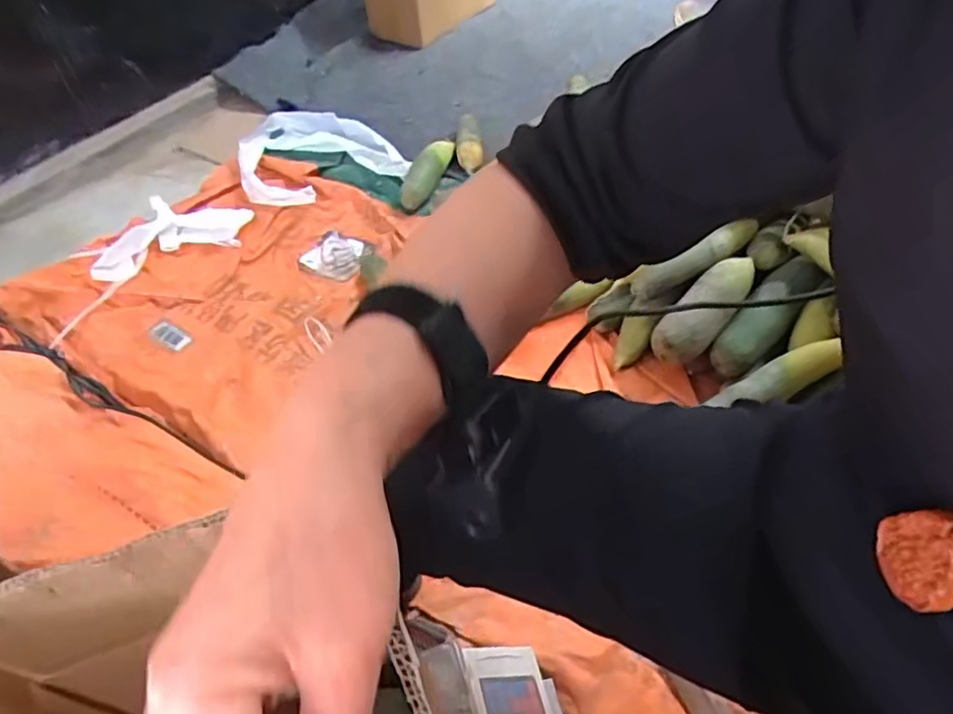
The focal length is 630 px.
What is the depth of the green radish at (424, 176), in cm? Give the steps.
Edge pixels: (444, 139), (404, 211)
True size ≈ 16.0 cm
Size in pixels = √((444 − 404)² + (211 − 139)²) = 82 px
Distance from the camera = focal length × true size / size in pixels = 630 × 16.0 / 82 = 122.9 cm
